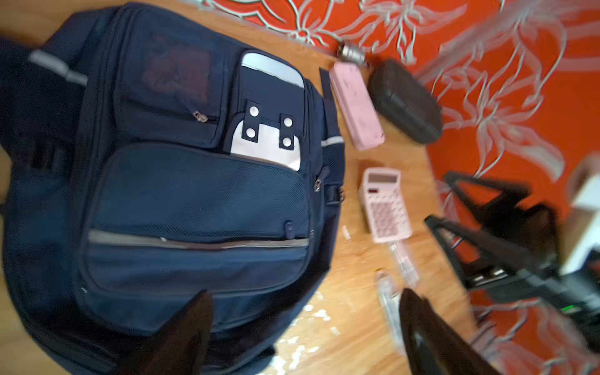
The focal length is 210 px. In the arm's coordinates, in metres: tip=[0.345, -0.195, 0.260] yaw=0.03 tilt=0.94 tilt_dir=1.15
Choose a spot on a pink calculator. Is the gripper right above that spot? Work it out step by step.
Pink calculator: pixel (384, 208)
Where the gripper would land: (222, 279)
Offset right in the image ~ 0.327 m
Offset up in the image ~ 0.116 m
Image right, in the arm's axes = (cos(yaw), sin(yaw)) = (cos(0.03), sin(0.03)) = (1.000, 0.030)
Image up, in the arm's axes = (-sin(yaw), cos(yaw)) = (-0.030, 1.000)
Move = offset right * image right + offset up * image up = 0.327 * (1.000, 0.030) + 0.116 * (-0.030, 1.000) = (0.324, 0.126) m
New position = tip + move = (0.345, -0.195) + (0.324, 0.126) = (0.669, -0.069) m
Length of the move = sqrt(0.324**2 + 0.126**2) = 0.348 m
Lined up (within 0.02 m)? 0.348 >= 0.02, so no
